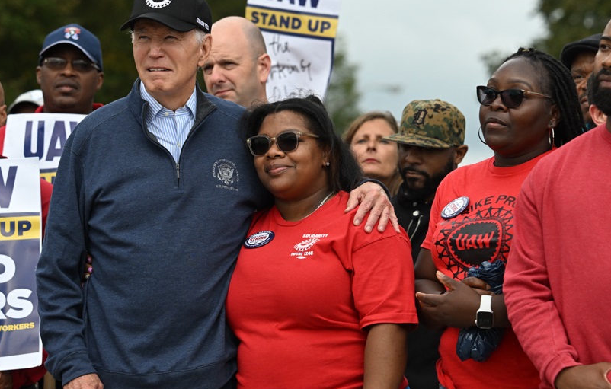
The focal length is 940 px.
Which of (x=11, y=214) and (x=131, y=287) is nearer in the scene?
(x=131, y=287)

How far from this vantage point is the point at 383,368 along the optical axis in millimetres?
3886

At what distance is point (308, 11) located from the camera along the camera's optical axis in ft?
27.9

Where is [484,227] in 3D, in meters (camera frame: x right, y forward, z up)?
(0.76, 4.01, -0.14)

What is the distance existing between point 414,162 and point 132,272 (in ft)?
6.96

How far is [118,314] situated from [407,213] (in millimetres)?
2095

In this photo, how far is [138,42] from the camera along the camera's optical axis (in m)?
4.34

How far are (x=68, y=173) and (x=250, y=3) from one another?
178 inches

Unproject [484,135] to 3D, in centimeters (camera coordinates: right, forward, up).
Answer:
(79, 413, 26)

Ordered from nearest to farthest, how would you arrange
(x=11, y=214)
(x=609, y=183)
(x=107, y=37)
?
(x=609, y=183) < (x=11, y=214) < (x=107, y=37)

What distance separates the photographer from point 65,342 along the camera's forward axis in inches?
158

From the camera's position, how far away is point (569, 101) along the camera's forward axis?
13.7 feet

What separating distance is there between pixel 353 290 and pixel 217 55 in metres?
2.65

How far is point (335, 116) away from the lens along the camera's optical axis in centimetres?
4906

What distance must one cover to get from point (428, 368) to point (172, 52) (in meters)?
2.12

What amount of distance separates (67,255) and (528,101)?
212cm

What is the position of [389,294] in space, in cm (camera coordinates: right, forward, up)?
(35, 394, -42)

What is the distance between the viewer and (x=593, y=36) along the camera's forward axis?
18.2 feet

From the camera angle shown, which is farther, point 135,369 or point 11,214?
point 11,214

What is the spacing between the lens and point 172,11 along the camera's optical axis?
423 cm

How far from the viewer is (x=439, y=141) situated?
18.1 ft

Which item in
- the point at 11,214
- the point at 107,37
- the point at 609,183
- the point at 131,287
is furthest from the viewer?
the point at 107,37
